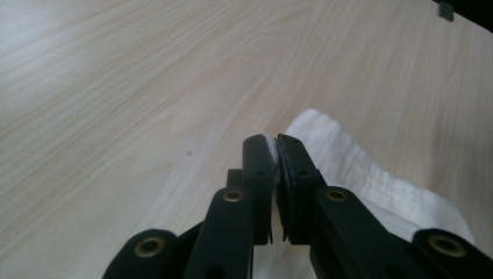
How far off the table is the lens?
It's 149 mm up.
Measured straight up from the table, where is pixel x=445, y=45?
It's 0 mm up.
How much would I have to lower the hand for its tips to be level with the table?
The tips are 52 mm up.
